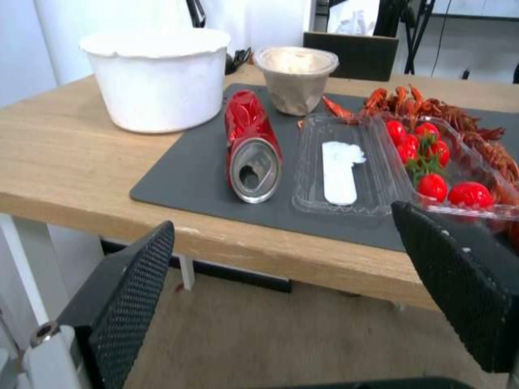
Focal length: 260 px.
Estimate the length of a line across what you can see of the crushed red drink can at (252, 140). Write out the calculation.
Real size ≈ 13.1 cm
Edges: (251, 91), (255, 203)
Size in pixels = √((255 − 251)² + (203 − 91)²) = 112 px
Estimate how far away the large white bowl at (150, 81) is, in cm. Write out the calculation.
Real size ≈ 18.4 cm
Edges: (98, 84), (223, 78)
Size in pixels = √((223 − 98)² + (84 − 78)²) = 125 px
Distance = focal length × real size ÷ size in pixels = 260 × 18.4 ÷ 125 = 38.3 cm
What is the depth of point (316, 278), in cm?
23.3
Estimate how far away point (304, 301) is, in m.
1.148
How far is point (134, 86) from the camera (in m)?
0.362
